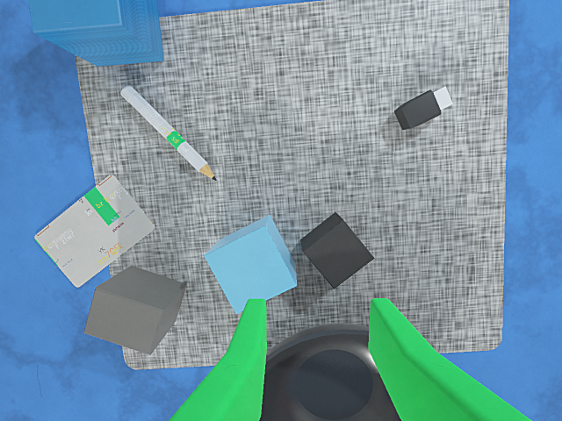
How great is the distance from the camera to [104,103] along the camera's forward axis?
0.750 feet

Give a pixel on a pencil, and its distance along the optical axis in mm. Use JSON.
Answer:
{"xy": [166, 130], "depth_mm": 221}

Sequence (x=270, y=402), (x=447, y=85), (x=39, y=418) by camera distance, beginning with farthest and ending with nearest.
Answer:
(x=39, y=418) > (x=270, y=402) > (x=447, y=85)

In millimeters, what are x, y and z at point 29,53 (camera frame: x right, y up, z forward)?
(-188, 117, 226)

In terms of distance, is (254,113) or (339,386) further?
(339,386)

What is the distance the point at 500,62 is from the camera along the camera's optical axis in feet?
0.710

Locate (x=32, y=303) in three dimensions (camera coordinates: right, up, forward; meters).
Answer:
(-0.210, -0.079, 0.255)

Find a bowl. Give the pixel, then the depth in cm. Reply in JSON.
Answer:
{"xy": [325, 378], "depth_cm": 25.0}

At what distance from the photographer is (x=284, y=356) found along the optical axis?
23.9 cm

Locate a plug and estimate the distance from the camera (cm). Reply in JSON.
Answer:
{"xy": [422, 108], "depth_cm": 20.6}

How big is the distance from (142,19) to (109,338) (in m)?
0.210

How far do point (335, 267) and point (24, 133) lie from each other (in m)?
0.258

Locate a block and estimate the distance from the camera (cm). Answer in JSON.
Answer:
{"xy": [252, 263], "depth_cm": 19.6}

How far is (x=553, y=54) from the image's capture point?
216 mm

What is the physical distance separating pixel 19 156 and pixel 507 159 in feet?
1.230

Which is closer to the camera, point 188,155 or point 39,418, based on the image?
point 188,155

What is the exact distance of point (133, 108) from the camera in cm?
22.8

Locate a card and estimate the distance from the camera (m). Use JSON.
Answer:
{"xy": [95, 231], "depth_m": 0.242}

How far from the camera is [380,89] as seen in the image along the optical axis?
221 mm

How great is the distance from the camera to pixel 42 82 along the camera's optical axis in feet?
0.752

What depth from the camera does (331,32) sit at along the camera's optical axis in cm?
21.7

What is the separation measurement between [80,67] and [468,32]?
0.929ft
